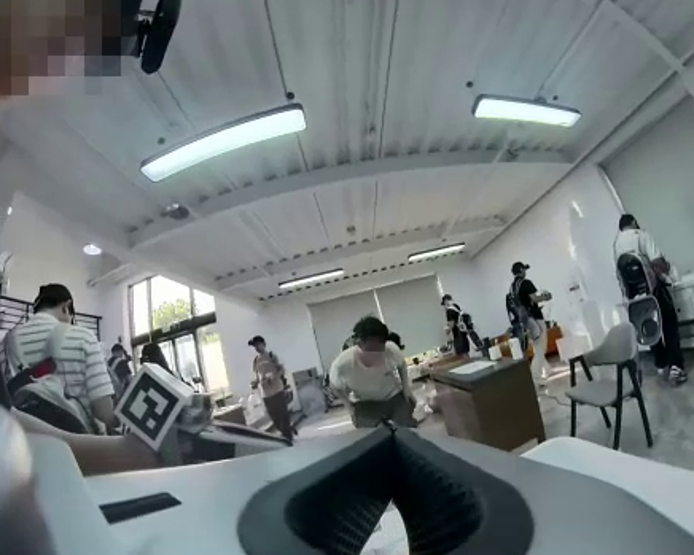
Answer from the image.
How far apart are the spot at (274, 210) and the spot at (390, 240) in real space, point to point, in metres? Tell me briefly.
approx 2.16 metres
3.9 metres: is the spot at (374, 140) farther than that from the camera? (Y/N)
N
The spot at (511, 407) and the spot at (381, 156): which one is nearer to the camera? Tell me briefly.
That's the spot at (511, 407).
Where along the depth axis is the spot at (390, 240), counting from the camera, in metres? Tell me briefly.
Approximately 4.35 metres.
Can you measure the spot at (381, 156) to the spot at (322, 240), in metres? Tell me briefly.
Best guess: 1.87 metres.
